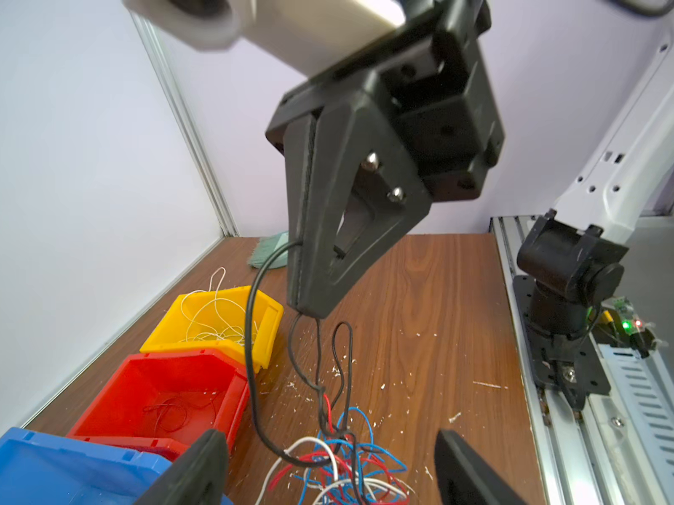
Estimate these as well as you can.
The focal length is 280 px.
Q: the spot at 382,208 or the spot at 614,434 nearer to camera
A: spot at 382,208
Q: How much farther from the camera is the spot at 11,333 than the spot at 11,440 in centimeters? Leave out the unit.
A: 17.0
Q: How far is the spot at 259,474 from where the picture was taken in centimeters? Leave out the unit.
A: 30.1
Q: I'm checking: the spot at 255,216 further than 40 centimeters from the camera?
A: Yep
Q: In this picture, how far from the camera is the spot at 590,376 in centimeters? Leave out the unit.
A: 32.9
Q: Report the point-to-point distance between the spot at 259,474 and the spot at 614,434. Measure in centimeters. Leave out the unit.
A: 37.7
Q: Between the spot at 11,440 and the spot at 590,376, what's the distance in centimeters? Leave out the unit.
A: 63.1
